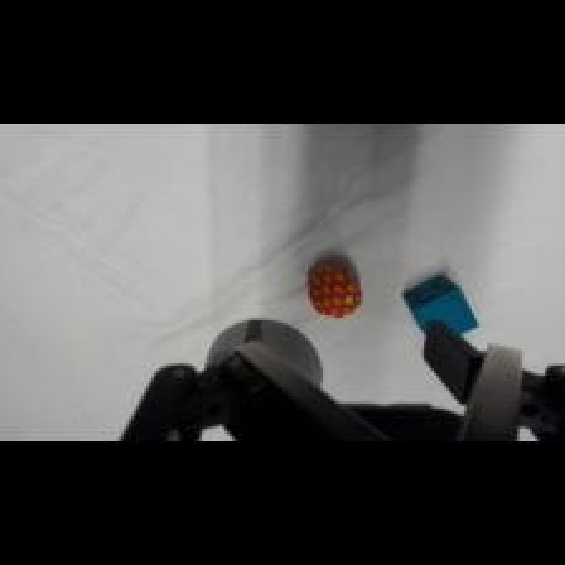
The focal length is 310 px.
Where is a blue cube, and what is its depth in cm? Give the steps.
Position in the image: (442, 303)
Endpoints: (416, 322), (462, 297)
Size in pixels = √((462 − 416)² + (322 − 297)²) = 52 px
Real size ≈ 5.8 cm
Distance from the camera = focal length × real size / size in pixels = 310 × 5.8 / 52 = 34.6 cm
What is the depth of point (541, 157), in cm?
34.6
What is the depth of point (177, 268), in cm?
42.0
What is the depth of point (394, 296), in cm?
40.7
